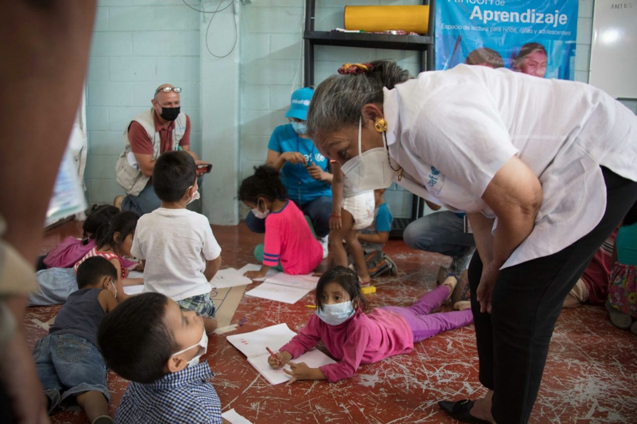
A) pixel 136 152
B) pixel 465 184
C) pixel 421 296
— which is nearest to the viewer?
pixel 465 184

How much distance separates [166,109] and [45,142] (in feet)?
11.5

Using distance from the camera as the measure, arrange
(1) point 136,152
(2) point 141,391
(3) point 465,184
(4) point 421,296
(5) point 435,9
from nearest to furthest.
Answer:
(3) point 465,184, (2) point 141,391, (4) point 421,296, (1) point 136,152, (5) point 435,9

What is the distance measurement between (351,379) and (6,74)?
1.82 metres

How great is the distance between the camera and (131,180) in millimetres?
3664

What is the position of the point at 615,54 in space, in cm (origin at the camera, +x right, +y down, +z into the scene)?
(266, -141, 448)

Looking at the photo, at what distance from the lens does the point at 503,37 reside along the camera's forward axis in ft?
14.5

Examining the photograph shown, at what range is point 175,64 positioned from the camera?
4582mm

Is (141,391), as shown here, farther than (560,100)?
Yes

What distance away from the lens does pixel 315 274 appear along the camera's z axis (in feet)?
10.6

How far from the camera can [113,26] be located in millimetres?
4586

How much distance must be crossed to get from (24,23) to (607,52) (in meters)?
5.16

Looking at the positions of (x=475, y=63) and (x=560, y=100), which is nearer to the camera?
(x=560, y=100)

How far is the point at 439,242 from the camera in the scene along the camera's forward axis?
2.94 m

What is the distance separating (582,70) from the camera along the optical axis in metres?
4.55

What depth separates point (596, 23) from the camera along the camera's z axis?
4.45 metres

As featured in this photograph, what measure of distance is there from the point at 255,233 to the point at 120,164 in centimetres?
120

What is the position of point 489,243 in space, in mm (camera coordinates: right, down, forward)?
(472, 86, 1379)

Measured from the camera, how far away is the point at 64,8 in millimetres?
350

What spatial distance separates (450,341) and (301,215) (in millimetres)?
1354

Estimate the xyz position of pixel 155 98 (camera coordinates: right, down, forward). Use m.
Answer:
(-1.22, -0.85, 3.73)

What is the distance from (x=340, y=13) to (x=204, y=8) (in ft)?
3.91

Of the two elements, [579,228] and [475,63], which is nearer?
[579,228]
